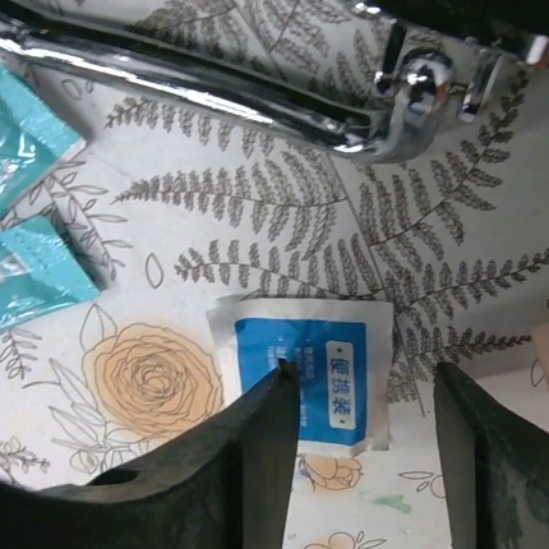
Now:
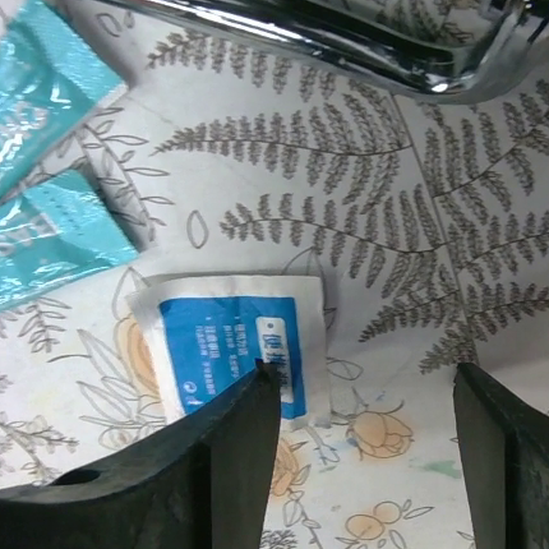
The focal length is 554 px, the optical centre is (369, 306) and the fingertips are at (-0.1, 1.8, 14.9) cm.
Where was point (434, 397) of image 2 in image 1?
[380, 433]
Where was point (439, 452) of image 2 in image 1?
[388, 487]
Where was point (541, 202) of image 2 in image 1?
[472, 252]
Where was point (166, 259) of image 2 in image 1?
[126, 297]
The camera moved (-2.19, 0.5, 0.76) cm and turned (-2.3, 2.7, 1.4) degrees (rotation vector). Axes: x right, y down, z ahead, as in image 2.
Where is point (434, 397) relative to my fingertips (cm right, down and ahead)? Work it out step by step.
In image 1: (380, 433)
Lens distortion: small
Corrected for the turn = (380, 433) rotated by (2.3, -2.7, -1.4) degrees = (357, 410)
Disparity in x = 357 - 434 = -77 px
Pixels from centre = 357 - 369 = -12 px
Depth = (focal length * move right - pixels from centre * move ahead) / disparity = (554 * (-2.19) - (-12) * 0.76) / (-77) = (-1213.26 - (-9.12)) / (-77) = -1204.14 / (-77) = 15.6 cm
Right of the camera = (x - centre x) * depth / focal length = (434 - 369) * 15.6 / 554 = 1.8 cm
Down from the camera = (y - centre y) * depth / focal length = (397 - 306) * 15.6 / 554 = 2.6 cm
From the fingertips = (right, down, depth) - fingertips = (1.8, 2.6, 15.6) - (-0.1, 1.8, 14.9) = (1.9, 0.8, 0.7) cm
Between the fingers? maybe
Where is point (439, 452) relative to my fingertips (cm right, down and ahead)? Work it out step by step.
In image 1: (388, 487)
Lens distortion: small
Corrected for the turn = (388, 487) rotated by (2.3, -2.7, -1.4) degrees = (366, 462)
Disparity in x = 366 - 439 = -73 px
Pixels from centre = 366 - 369 = -3 px
Depth = (focal length * move right - pixels from centre * move ahead) / disparity = (554 * (-2.19) - (-3) * 0.76) / (-73) = (-1213.26 - (-2.28)) / (-73) = -1210.98 / (-73) = 16.6 cm
Right of the camera = (x - centre x) * depth / focal length = (439 - 369) * 16.6 / 554 = 2.1 cm
Down from the camera = (y - centre y) * depth / focal length = (452 - 306) * 16.6 / 554 = 4.4 cm
From the fingertips = (right, down, depth) - fingertips = (2.1, 4.4, 16.6) - (-0.1, 1.8, 14.9) = (2.2, 2.6, 1.7) cm
Between the fingers? no
